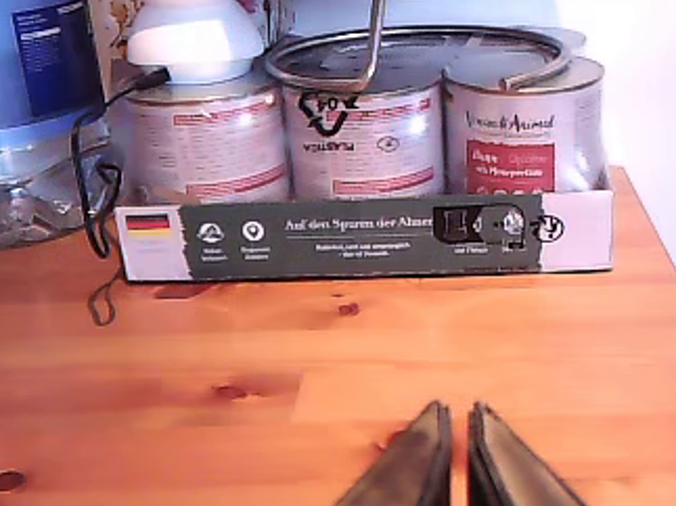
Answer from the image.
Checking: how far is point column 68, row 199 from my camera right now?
23.5 inches
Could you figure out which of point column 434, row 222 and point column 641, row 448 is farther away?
Point column 434, row 222
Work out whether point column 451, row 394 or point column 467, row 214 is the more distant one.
Point column 467, row 214
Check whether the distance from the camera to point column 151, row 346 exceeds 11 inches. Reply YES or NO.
YES
